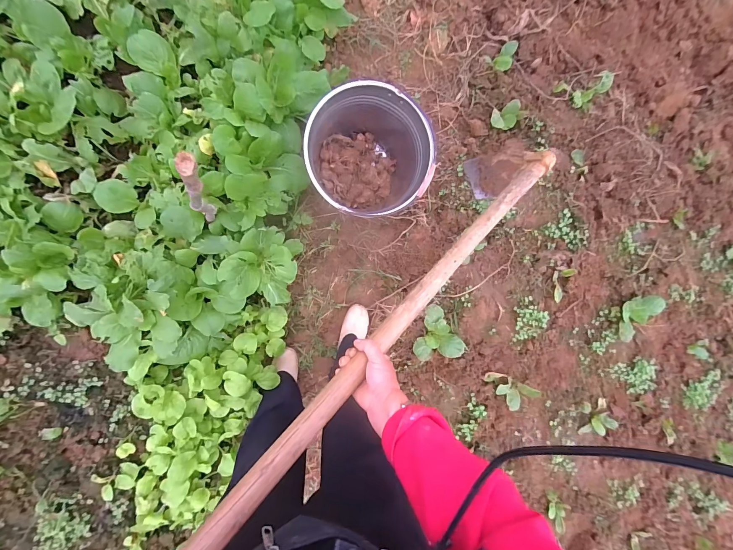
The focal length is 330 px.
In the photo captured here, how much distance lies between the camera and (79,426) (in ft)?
3.066

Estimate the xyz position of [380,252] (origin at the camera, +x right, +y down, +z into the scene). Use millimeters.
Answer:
(49, -79, 1133)

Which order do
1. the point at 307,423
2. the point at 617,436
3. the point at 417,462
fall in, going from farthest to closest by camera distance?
the point at 617,436
the point at 307,423
the point at 417,462

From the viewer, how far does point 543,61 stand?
3.669ft

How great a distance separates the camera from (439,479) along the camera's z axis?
1.215 feet

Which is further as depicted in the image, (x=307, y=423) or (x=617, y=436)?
(x=617, y=436)

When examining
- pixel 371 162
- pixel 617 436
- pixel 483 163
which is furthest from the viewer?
pixel 617 436

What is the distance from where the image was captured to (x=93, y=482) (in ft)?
3.087

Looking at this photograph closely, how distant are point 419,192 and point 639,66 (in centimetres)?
103.4

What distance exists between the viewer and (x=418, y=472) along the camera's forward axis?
0.380m

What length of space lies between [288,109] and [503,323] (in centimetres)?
98.1

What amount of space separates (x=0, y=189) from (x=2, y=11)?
41.3cm

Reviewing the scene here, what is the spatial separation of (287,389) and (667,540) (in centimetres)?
165.8

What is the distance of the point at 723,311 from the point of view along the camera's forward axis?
1296mm

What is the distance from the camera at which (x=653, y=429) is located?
126.6 cm

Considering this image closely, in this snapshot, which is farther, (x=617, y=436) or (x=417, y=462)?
(x=617, y=436)

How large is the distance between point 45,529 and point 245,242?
97.4 centimetres

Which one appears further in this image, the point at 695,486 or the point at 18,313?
the point at 695,486

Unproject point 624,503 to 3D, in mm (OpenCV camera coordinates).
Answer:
(972, 859, 1230)

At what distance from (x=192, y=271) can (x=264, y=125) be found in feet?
1.444

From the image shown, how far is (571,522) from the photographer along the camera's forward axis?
1.224 metres

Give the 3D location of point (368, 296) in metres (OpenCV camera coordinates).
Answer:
(0.007, 0.075, 1.129)

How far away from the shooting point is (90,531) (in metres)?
0.945
